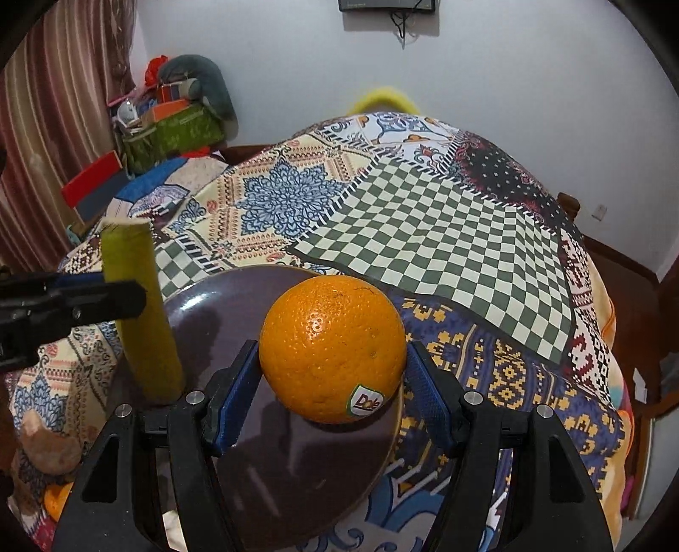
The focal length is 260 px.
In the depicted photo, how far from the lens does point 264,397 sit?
0.455 feet

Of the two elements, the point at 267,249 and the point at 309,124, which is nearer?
the point at 267,249

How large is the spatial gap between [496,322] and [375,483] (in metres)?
0.138

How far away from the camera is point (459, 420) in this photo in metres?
0.064

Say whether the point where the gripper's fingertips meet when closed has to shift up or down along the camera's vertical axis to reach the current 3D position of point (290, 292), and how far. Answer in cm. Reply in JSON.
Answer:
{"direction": "up", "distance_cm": 3.2}

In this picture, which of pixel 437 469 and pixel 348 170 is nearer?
pixel 437 469

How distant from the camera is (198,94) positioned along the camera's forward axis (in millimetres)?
1036

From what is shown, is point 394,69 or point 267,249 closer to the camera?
point 267,249

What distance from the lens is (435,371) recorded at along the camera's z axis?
0.287 feet

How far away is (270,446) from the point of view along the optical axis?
118 millimetres

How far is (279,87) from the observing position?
3.486 feet

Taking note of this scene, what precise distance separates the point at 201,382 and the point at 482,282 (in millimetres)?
217

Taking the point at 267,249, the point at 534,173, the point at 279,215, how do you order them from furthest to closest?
the point at 534,173 > the point at 279,215 > the point at 267,249

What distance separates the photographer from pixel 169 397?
13.1cm

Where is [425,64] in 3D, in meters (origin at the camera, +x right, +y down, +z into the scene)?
(0.391, -0.909, 0.769)

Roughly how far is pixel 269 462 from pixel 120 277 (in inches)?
4.78

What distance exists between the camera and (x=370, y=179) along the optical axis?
0.298 metres

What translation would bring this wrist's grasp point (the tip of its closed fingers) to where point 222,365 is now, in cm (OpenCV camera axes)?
(-7.1, 1.8, 2.4)

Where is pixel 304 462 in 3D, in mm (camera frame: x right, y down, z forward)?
(-13, 91, 109)

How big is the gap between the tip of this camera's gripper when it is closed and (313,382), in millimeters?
42

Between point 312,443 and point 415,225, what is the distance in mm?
211

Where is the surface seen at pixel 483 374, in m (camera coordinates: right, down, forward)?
(0.096, 0.059, 0.139)

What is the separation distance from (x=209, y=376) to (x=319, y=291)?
10.4 centimetres

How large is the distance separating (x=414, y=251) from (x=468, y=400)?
16.8 centimetres

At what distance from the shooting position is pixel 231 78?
106.5cm

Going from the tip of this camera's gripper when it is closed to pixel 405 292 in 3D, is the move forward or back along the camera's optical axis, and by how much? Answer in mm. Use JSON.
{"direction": "forward", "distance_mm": 62}

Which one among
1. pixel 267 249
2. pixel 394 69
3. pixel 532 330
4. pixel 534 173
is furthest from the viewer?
pixel 534 173
